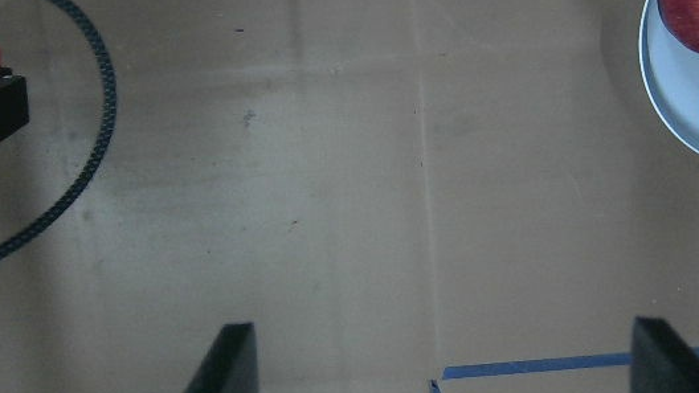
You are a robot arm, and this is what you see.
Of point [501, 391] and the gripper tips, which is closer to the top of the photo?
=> the gripper tips
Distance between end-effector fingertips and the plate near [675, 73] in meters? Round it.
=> 0.33
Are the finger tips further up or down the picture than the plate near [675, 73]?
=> down
